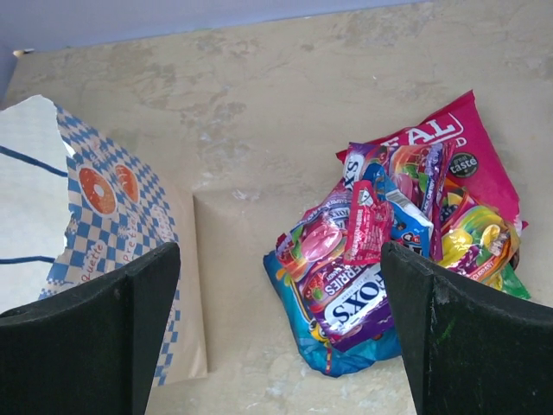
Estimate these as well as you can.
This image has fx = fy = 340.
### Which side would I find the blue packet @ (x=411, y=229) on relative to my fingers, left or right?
right

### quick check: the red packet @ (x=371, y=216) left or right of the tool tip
right

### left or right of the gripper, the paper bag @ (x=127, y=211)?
left

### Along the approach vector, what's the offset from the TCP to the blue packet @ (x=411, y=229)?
around 12.0 centimetres

